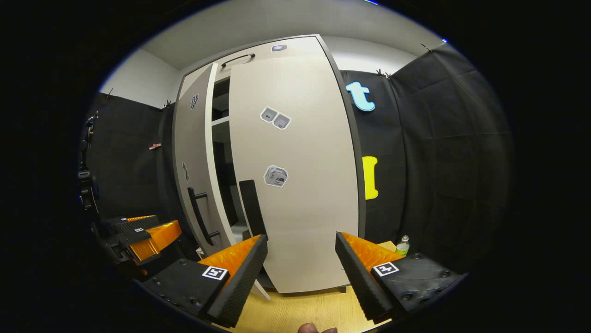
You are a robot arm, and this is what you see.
Question: Between the shelf at (220, 121) and the spot at pixel (388, 117), which is at greater depth? Answer in JSON.
Answer: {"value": "spot at pixel (388, 117)"}

Question: The spot at pixel (250, 79) is further than the spot at pixel (230, 267) by how much in mm? Answer in JSON.
Answer: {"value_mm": 233}

Question: Is the camera closer to the spot at pixel (299, 192) than to the spot at pixel (339, 67)? Answer in JSON.
Answer: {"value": true}

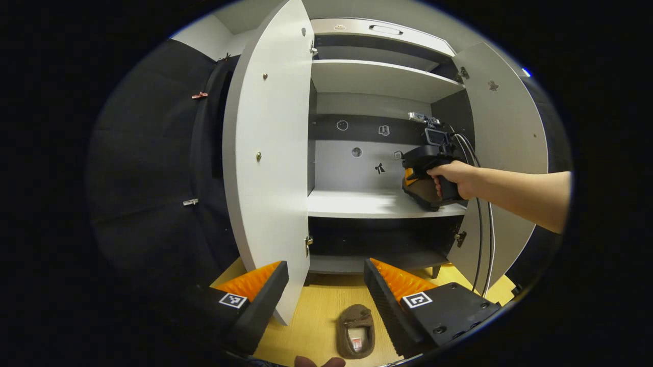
Question: Between the spot at pixel (275, 130) and the higher shelf at (377, 79), which is at greater depth? Answer in JSON.
Answer: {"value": "higher shelf at (377, 79)"}

Question: Is the camera closer to the spot at pixel (392, 193) than to the spot at pixel (437, 156)? Answer in JSON.
Answer: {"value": false}

